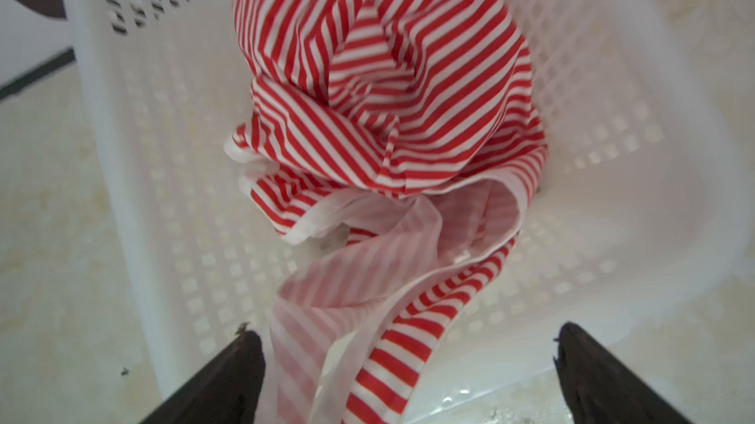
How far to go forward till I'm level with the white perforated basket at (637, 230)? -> 5.2 cm
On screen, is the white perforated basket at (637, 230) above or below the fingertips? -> above
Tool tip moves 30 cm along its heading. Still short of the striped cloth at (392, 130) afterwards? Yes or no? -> no
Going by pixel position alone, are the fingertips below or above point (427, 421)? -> above
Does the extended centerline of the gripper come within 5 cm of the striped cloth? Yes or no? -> yes
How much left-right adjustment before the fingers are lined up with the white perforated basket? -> 10.0 cm right
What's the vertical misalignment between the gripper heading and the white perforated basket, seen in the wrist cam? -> 0.3 cm up
